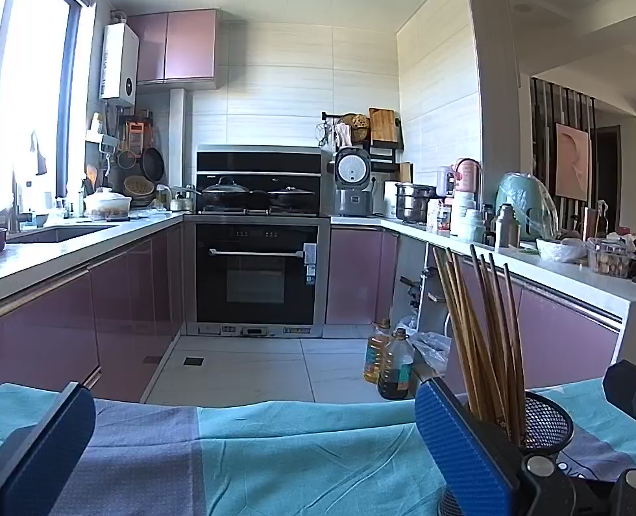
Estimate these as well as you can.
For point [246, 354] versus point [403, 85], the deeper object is point [403, 85].
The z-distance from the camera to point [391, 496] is 0.3m.
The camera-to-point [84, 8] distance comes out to 1.8m.
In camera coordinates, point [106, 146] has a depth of 2.1m.
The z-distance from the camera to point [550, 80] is 3.0m.
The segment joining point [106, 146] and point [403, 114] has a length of 2.1m.
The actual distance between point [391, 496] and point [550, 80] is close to 4.0m.
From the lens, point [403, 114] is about 2.9m away.
